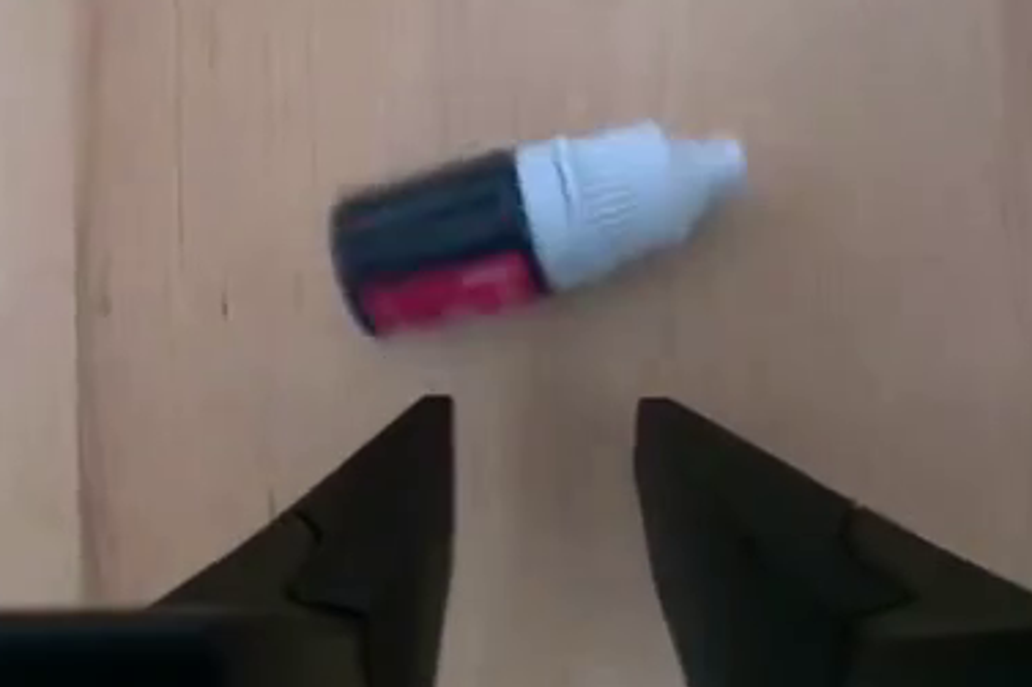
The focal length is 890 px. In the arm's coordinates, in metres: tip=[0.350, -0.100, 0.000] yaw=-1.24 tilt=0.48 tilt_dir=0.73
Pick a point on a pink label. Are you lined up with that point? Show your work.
Pink label: at (483, 286)
Going straight down, the gripper lands at: (559, 439)
Offset right in the picture ≈ -0.007 m
Offset up in the picture ≈ 0.019 m
Picture right, in the arm's axes = (cos(yaw), sin(yaw)) = (cos(-1.24), sin(-1.24)) = (0.325, -0.946)
Picture up, in the arm's axes = (-sin(yaw), cos(yaw)) = (0.946, 0.325)
Move = offset right × picture right + offset up × picture up = -0.007 × (0.325, -0.946) + 0.019 × (0.946, 0.325) = (0.016, 0.013) m
Goal = tip + move = (0.350, -0.100) + (0.016, 0.013) = (0.366, -0.087) m
Distance to move = √(0.016² + 0.013²) = 0.021 m
Lined up (within 0.02 m)? 0.021 ≥ 0.02, so no
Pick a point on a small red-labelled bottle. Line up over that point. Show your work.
Small red-labelled bottle: at (502, 228)
Going straight down, the gripper lands at: (559, 439)
Offset right in the picture ≈ -0.005 m
Offset up in the picture ≈ 0.026 m
Picture right, in the arm's axes = (cos(yaw), sin(yaw)) = (cos(-1.24), sin(-1.24)) = (0.325, -0.946)
Picture up, in the arm's axes = (-sin(yaw), cos(yaw)) = (0.946, 0.325)
Move = offset right × picture right + offset up × picture up = -0.005 × (0.325, -0.946) + 0.026 × (0.946, 0.325) = (0.023, 0.013) m
Goal = tip + move = (0.350, -0.100) + (0.023, 0.013) = (0.373, -0.087) m
Distance to move = √(0.023² + 0.013²) = 0.026 m
Lined up already (within 0.02 m)? 0.026 ≥ 0.02, so no
